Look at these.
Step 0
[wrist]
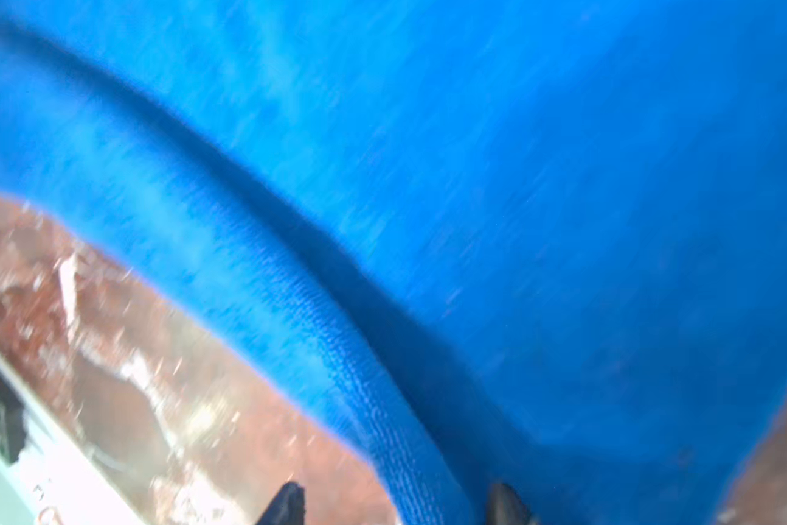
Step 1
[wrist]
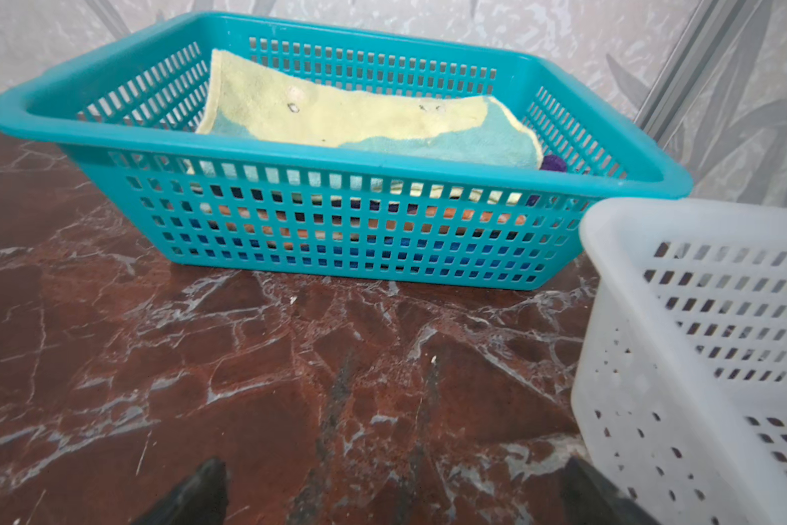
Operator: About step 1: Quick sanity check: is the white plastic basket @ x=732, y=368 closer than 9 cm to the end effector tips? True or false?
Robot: False
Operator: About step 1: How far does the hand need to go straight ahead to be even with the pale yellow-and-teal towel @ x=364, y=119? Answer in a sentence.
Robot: Moving straight along its axis, the tool tip reaches the level of the pale yellow-and-teal towel @ x=364, y=119 after 25.0 cm.
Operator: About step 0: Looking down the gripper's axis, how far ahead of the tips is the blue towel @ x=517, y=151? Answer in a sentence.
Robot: The remaining forward travel before the fingers are even with the blue towel @ x=517, y=151 is 2.2 cm.
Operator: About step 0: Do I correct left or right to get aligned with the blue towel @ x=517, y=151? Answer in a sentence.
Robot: Relative to the gripper, the blue towel @ x=517, y=151 is on the right.
